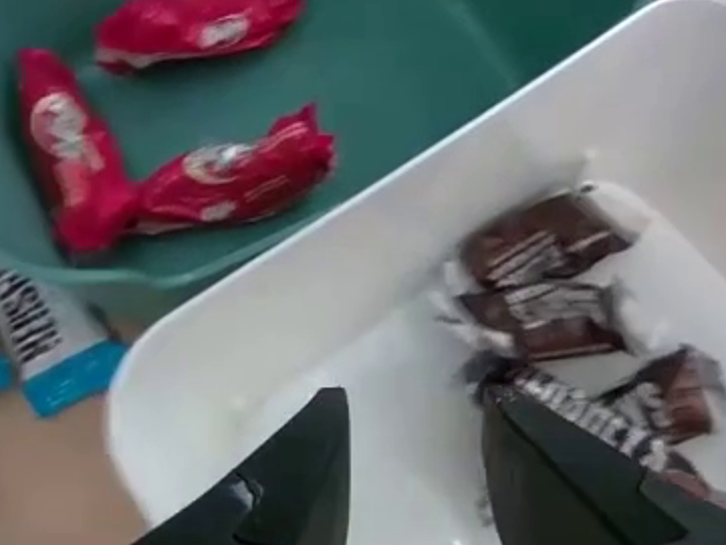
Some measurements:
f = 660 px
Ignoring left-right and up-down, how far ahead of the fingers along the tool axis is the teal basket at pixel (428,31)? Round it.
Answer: ~19 centimetres
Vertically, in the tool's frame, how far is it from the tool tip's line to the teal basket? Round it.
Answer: Up: 7 centimetres
